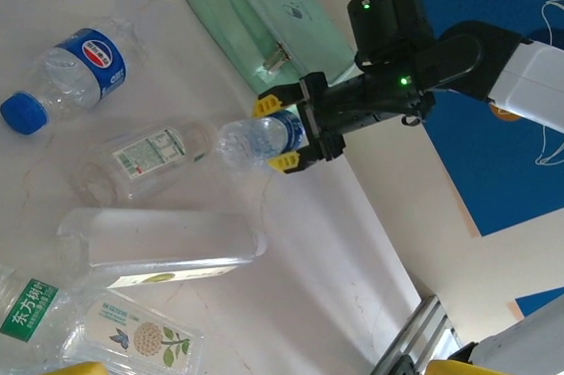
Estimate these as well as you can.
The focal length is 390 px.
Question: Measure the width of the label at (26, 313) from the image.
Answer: 19 millimetres.

